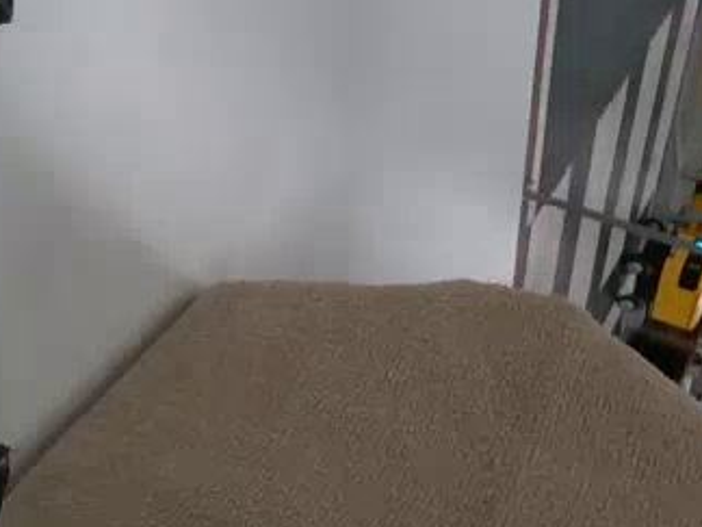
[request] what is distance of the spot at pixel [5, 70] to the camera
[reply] around 239 mm
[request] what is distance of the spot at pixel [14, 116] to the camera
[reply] around 248 mm
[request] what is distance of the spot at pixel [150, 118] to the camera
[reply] around 302 mm
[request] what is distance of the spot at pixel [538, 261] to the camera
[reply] around 4580 mm
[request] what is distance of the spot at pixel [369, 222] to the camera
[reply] around 492 mm
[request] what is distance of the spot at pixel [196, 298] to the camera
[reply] around 363 mm
